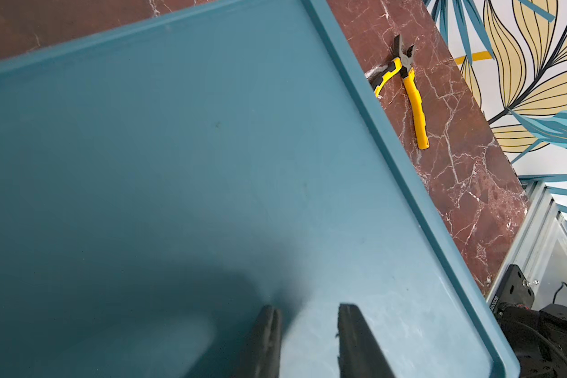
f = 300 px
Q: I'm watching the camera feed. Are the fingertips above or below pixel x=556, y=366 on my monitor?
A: above
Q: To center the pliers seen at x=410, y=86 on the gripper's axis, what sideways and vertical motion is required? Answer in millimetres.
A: right: 165, then down: 53
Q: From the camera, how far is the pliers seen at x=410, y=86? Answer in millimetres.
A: 486
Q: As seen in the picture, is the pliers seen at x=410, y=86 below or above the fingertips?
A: above
